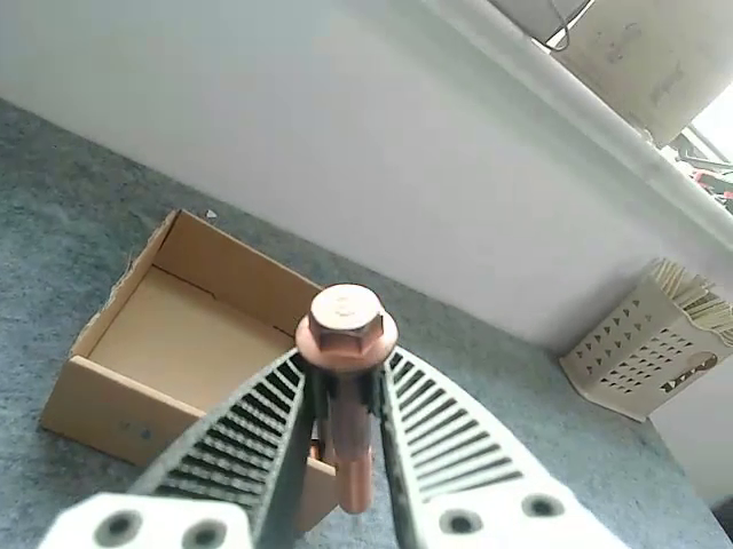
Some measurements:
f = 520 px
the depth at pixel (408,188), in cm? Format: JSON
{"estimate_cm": 51.7}
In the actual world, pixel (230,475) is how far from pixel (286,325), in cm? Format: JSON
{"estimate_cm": 31.3}
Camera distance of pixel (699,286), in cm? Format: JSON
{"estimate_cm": 71.4}
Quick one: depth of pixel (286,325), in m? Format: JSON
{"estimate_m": 0.397}
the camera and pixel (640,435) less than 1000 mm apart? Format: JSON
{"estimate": true}
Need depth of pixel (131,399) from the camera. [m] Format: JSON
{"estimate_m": 0.235}
